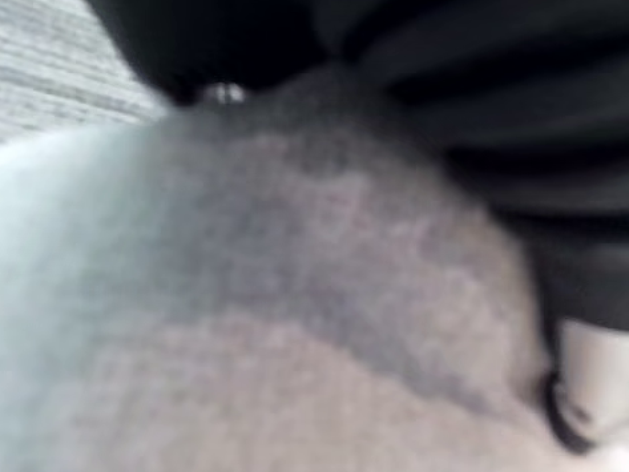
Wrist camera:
**Question:** Depth reading at point (x=627, y=356)?
**Answer:** roughly 7 cm

**Question:** does the dark cover at pixel (x=597, y=210) exceed 10 cm in distance from the camera
Write 1 for yes and 0 for no.
**Answer:** 0

**Question:** What's the distance from my viewpoint to point (x=317, y=275)?
**Answer:** roughly 8 cm

**Question:** How far into the scene is point (x=353, y=176), counting from the camera?
**Answer:** roughly 8 cm

**Question:** Where along the depth axis is point (x=129, y=145), counting from the camera?
**Answer:** roughly 9 cm

**Question:** Find the depth of point (x=104, y=428).
**Answer:** roughly 6 cm

**Question:** What is the depth value of point (x=603, y=447)?
**Answer:** roughly 8 cm

**Question:** Give me the range from the camera to point (x=83, y=345).
**Answer:** roughly 7 cm

